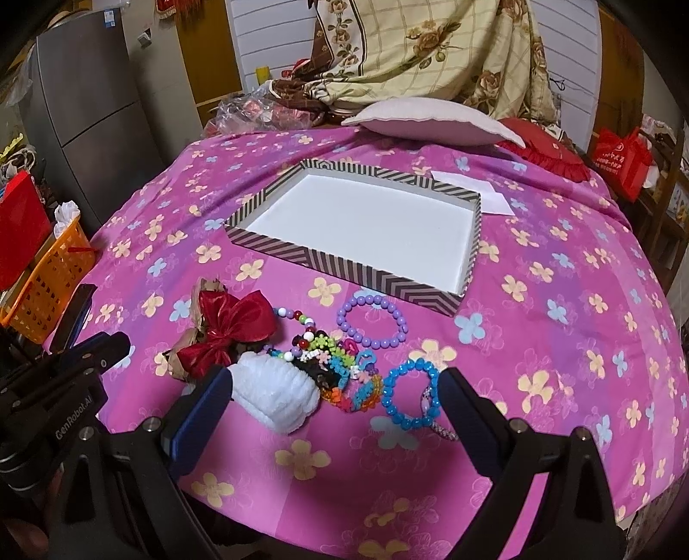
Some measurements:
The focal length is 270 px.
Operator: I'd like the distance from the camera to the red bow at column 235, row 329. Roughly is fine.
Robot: The camera is 9in from the red bow at column 235, row 329.
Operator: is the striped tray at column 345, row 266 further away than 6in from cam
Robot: Yes.
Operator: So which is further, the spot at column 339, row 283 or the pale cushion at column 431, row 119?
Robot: I think the pale cushion at column 431, row 119.
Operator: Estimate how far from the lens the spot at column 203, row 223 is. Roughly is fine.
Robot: It's about 17in away.
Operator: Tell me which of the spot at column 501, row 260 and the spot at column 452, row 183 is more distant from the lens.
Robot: It would be the spot at column 452, row 183.
